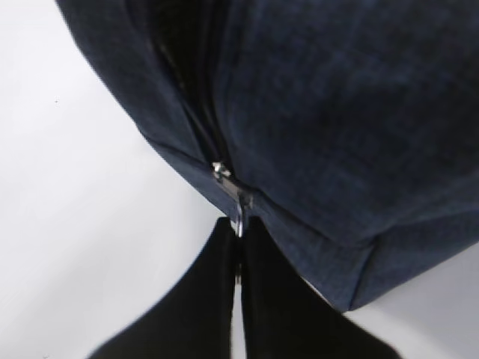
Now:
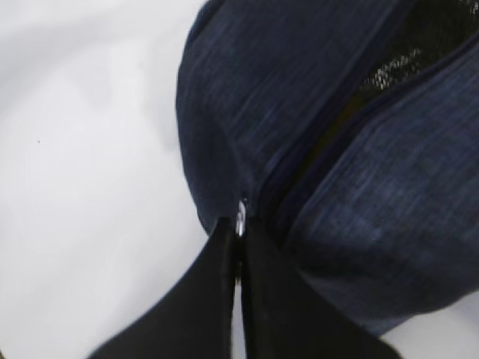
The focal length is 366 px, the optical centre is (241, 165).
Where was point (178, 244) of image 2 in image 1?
[142, 173]
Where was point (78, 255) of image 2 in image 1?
[20, 187]
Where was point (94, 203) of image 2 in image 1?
[40, 126]
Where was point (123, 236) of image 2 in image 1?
[74, 165]
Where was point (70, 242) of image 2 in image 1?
[11, 172]
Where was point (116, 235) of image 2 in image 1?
[66, 163]
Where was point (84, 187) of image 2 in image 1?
[29, 107]
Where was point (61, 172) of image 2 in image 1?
[3, 90]
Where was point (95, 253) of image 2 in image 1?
[40, 185]
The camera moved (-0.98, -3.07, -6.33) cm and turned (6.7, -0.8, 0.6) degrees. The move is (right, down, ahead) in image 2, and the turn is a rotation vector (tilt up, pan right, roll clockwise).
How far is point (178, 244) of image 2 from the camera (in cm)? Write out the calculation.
Match in image 1: (142, 173)
Lens distortion: small
With the camera's turn undone = (142, 173) rotated by (-6.7, 0.8, -0.6) degrees = (147, 217)
Parallax in x = 147 - 178 = -31 px
Pixels from centre = 147 - 241 = -94 px
Depth = (focal length * move right - pixels from centre * move ahead) / parallax = (366 * (-0.98) - (-94) * (-6.33)) / (-31) = (-358.68 - 595.02) / (-31) = -953.7 / (-31) = 30.8 cm
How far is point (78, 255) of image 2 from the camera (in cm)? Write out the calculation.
Match in image 1: (20, 187)
Lens distortion: small
With the camera's turn undone = (20, 187) rotated by (-6.7, 0.8, -0.6) degrees = (24, 232)
Parallax in x = 24 - 78 = -54 px
Pixels from centre = 24 - 241 = -217 px
Depth = (focal length * move right - pixels from centre * move ahead) / parallax = (366 * (-0.98) - (-217) * (-6.33)) / (-54) = (-358.68 - 1373.61) / (-54) = -1732.29 / (-54) = 32.1 cm
